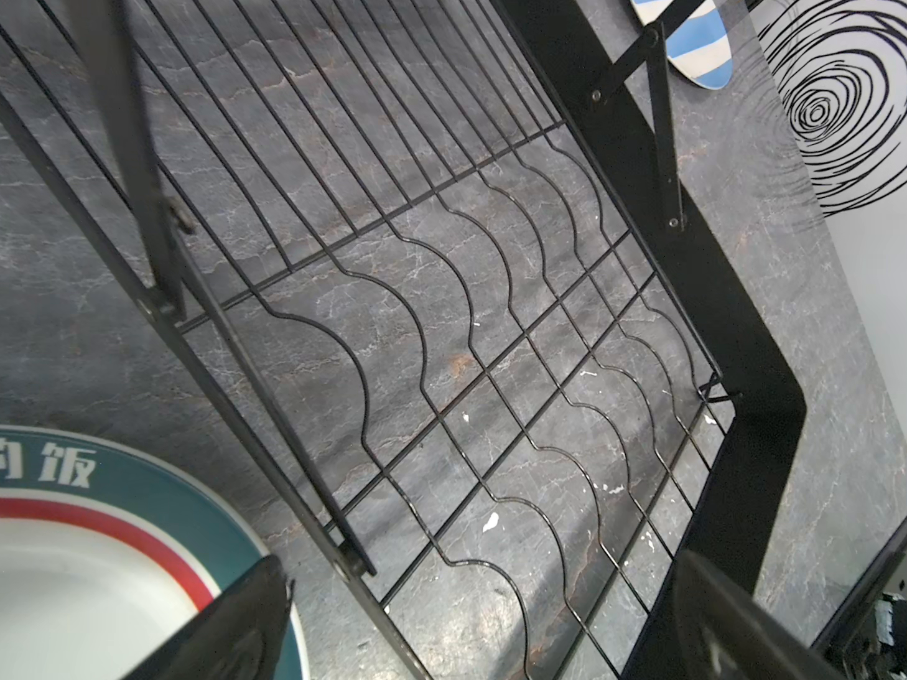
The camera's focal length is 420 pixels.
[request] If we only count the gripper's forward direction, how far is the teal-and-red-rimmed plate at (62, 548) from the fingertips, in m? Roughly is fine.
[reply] approximately 0.03 m
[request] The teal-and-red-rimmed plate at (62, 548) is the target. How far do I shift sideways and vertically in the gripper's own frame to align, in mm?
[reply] left by 141 mm and down by 35 mm
